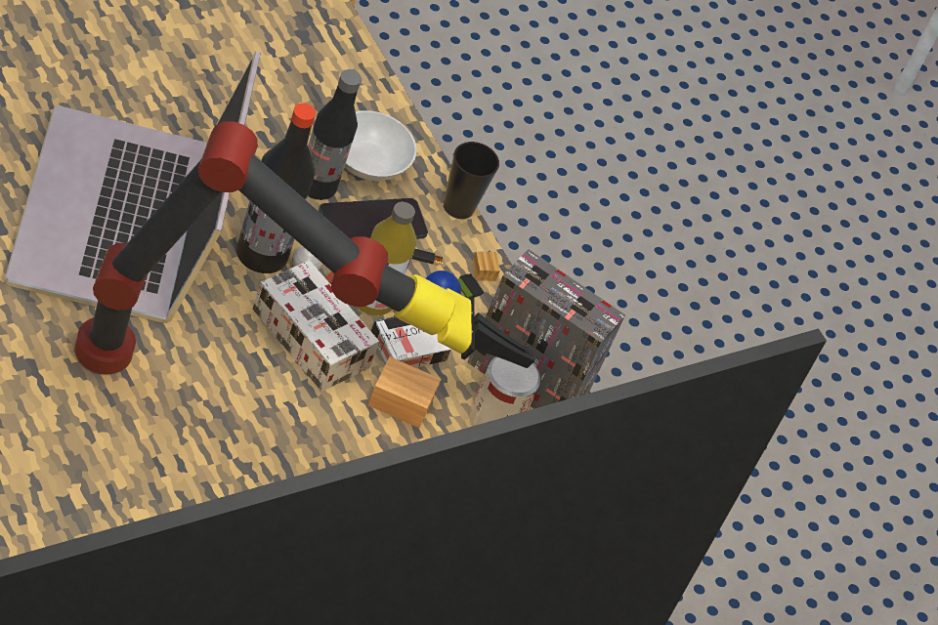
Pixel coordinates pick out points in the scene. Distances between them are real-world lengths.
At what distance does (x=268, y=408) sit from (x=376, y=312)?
0.242m

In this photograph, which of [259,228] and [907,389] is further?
[907,389]

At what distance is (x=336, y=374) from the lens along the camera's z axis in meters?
3.736

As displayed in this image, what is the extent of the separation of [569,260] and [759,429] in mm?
1460

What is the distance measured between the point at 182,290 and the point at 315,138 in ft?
1.105

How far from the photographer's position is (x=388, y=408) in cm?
374.2

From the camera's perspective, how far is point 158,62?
13.307 feet

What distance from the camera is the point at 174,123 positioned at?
3.988 metres

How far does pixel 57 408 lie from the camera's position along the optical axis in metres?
3.619

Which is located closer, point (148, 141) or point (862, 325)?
point (148, 141)

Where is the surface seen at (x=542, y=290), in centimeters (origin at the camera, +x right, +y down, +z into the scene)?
(10.0, -3.0, 369.5)

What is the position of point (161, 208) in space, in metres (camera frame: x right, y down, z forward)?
(-0.389, -0.132, 3.449)

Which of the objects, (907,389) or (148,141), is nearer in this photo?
(148,141)

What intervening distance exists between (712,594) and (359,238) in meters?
1.338

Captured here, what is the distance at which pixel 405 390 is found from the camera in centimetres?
372.7

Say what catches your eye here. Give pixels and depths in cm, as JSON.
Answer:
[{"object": "box", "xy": [407, 343], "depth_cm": 380.2}, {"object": "bowl", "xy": [380, 147], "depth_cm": 405.4}]

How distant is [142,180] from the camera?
388.8cm

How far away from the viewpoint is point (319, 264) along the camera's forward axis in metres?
3.850
